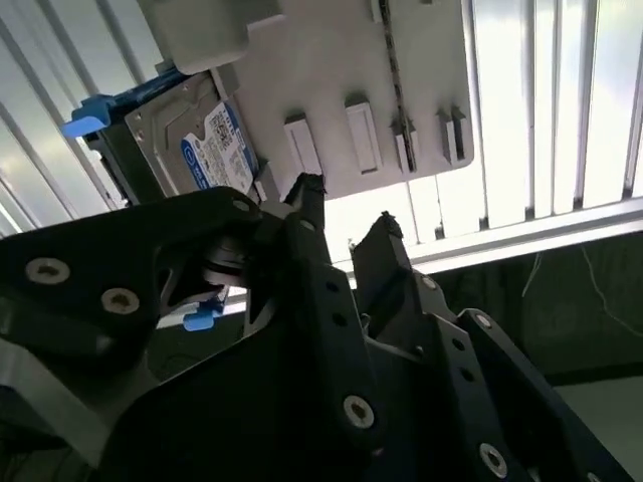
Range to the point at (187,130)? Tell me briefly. Estimated at 20.6 cm.
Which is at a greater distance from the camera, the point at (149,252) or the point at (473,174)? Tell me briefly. The point at (473,174) sits farther back.
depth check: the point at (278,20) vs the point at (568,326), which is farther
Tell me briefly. It would be the point at (568,326).
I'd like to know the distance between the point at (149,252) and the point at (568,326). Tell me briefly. About 174.3 cm, straight-line.
